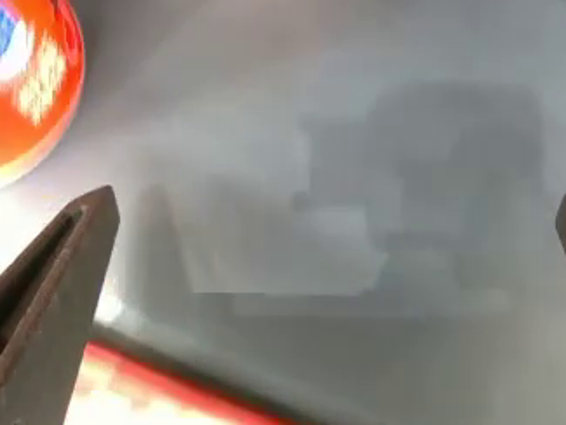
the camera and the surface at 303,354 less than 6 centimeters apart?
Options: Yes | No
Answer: No
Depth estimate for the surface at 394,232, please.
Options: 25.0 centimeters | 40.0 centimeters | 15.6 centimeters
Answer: 15.6 centimeters
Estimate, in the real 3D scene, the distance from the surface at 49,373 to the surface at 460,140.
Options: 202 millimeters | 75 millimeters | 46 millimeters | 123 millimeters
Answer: 123 millimeters
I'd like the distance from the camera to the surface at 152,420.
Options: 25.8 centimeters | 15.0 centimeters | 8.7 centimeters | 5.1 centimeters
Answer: 15.0 centimeters
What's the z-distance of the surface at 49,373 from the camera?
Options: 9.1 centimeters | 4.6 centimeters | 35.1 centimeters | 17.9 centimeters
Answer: 9.1 centimeters
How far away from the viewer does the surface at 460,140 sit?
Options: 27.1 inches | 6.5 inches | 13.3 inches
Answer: 6.5 inches
